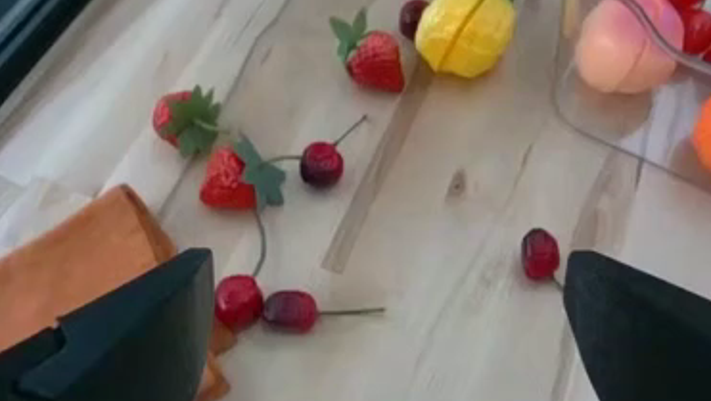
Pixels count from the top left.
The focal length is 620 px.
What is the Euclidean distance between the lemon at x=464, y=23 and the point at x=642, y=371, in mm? I get 269 mm.
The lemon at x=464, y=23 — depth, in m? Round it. I'd estimate 0.33 m.
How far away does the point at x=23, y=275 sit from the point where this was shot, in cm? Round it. Around 30 cm.
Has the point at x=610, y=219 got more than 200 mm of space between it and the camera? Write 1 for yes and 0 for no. 1
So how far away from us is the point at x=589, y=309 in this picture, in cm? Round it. About 10 cm from the camera.
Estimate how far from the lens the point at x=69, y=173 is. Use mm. It's roughly 347 mm from the lens.
